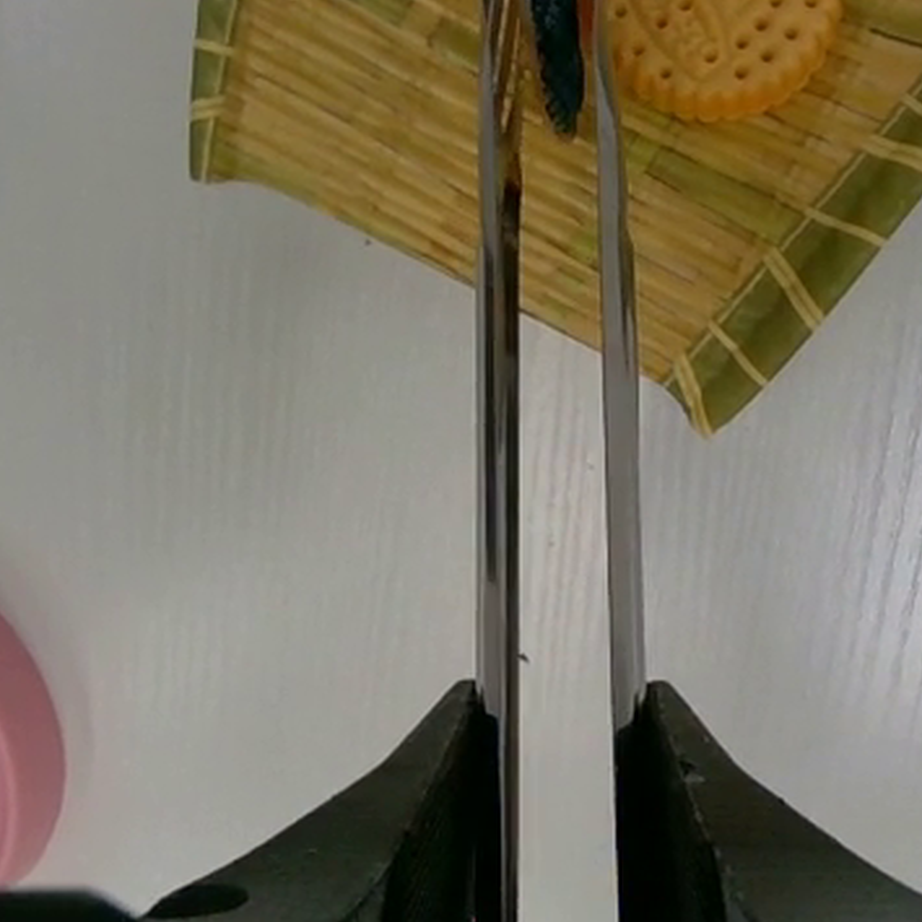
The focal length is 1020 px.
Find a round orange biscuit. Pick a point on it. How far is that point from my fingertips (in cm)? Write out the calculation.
Where the fingertips would meet: at (561, 695), depth: about 14.9 cm
Round orange biscuit: at (728, 9), depth: about 19.4 cm
Forward = object depth - fingertip depth = 19.4 - 14.9 = 4.5 cm
Right of the fingertips: about 3.1 cm
Down from the fingertips: about -12.5 cm
Distance = sqrt(forward^2 + right^2 + down^2) = sqrt(4.5^2 + 3.1^2 + (-12.5)^2) = 13.6 cm
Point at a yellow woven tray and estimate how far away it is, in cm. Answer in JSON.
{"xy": [336, 40], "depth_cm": 20.6}
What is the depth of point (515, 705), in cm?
26.4
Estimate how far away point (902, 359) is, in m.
0.232
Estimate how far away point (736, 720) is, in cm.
25.9
